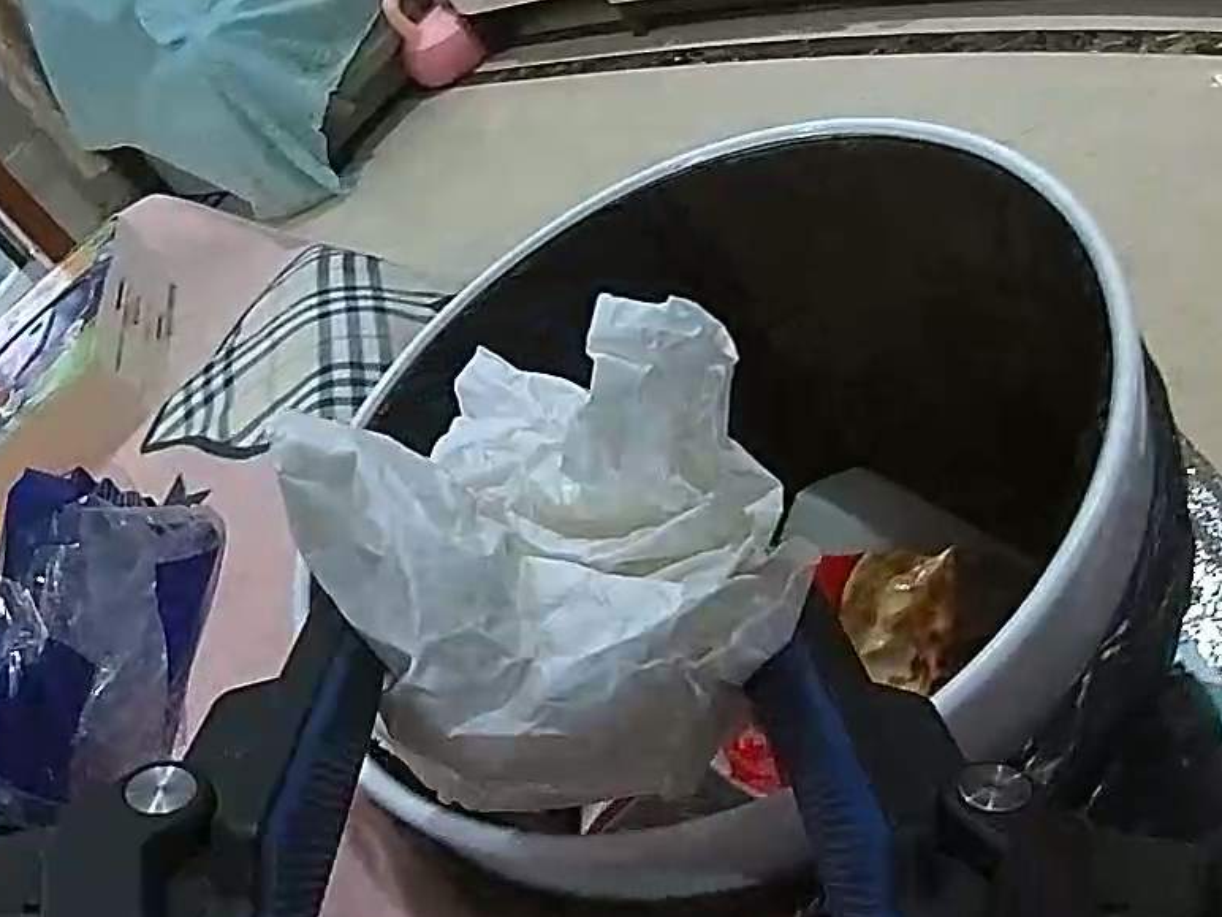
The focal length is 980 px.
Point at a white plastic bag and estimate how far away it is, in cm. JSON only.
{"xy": [570, 589], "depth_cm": 10.4}
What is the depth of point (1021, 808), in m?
0.069
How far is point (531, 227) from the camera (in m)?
1.429
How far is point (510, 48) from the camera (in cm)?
196.6
